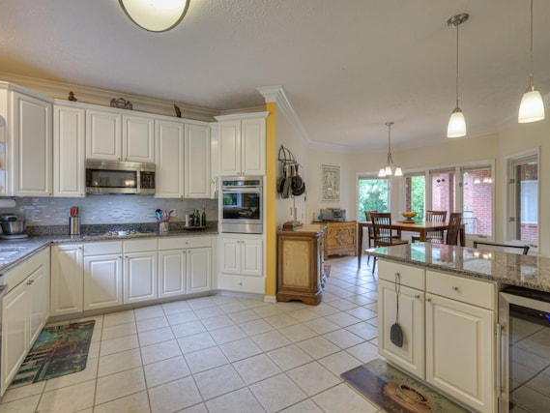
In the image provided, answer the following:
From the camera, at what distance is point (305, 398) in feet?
5.80

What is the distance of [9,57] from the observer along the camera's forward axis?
2613 mm

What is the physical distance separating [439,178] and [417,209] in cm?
80

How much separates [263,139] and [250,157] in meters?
0.27

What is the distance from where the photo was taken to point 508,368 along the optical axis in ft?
4.68

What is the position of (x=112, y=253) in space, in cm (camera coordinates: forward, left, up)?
(298, 183, -53)

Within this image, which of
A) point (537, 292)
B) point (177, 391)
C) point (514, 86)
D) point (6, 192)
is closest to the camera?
point (537, 292)

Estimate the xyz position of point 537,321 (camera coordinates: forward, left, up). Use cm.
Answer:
(130, -126, -55)

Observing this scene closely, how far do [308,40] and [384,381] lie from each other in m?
2.76

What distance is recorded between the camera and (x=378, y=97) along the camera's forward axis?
356cm

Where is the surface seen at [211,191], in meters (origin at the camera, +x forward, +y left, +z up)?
(3.77, 0.91, 0.22)

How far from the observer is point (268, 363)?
2.13 metres

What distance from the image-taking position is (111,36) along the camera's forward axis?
7.46ft

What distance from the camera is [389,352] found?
2.07 m

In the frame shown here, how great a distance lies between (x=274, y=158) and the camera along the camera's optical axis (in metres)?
3.40

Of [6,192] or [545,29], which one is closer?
[545,29]

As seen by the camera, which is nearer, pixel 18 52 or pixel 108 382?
pixel 108 382

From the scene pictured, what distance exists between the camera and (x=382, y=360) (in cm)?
219

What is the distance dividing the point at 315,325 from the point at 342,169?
468 centimetres

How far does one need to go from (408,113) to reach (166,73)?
139 inches

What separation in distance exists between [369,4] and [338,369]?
106 inches

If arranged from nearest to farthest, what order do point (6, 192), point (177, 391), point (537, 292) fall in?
point (537, 292) < point (177, 391) < point (6, 192)

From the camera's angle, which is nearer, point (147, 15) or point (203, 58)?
point (147, 15)
